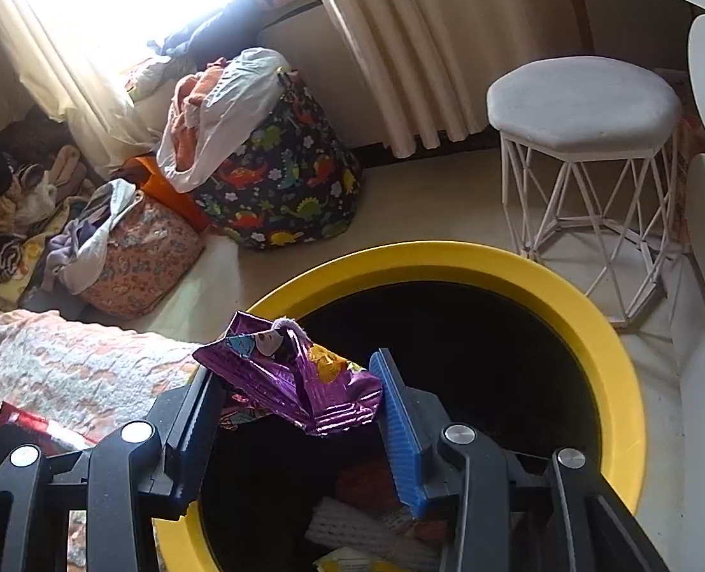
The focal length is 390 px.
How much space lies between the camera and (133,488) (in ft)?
0.193

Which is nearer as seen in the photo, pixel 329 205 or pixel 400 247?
pixel 400 247

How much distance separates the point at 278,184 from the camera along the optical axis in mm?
1056

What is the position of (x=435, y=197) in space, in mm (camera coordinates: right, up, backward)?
(262, 268, -1169)

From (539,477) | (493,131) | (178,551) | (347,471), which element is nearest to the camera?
(539,477)

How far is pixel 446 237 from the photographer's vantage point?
1050 millimetres

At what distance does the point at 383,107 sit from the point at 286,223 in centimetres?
45.1

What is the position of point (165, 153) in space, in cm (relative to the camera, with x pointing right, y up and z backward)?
(-56.6, 40.5, -104.9)

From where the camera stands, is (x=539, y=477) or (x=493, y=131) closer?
(x=539, y=477)

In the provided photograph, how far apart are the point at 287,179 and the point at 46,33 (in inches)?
51.46

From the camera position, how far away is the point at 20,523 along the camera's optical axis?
4.1 cm

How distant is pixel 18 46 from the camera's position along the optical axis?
1.076 meters

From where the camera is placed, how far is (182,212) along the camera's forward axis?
59.13 inches

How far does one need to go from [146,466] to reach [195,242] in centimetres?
156.1

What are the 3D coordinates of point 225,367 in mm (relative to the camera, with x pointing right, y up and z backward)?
(-35, -23, -104)

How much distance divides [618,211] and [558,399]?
865mm

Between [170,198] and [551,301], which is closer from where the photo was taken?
[551,301]

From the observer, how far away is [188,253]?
57.01 inches

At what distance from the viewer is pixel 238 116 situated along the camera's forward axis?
91.2cm

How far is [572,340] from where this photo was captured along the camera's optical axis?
19.0cm

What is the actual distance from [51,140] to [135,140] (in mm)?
471

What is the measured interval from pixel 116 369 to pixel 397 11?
3.380ft

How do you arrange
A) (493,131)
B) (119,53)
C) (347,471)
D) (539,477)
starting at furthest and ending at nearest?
(119,53) > (493,131) > (347,471) > (539,477)
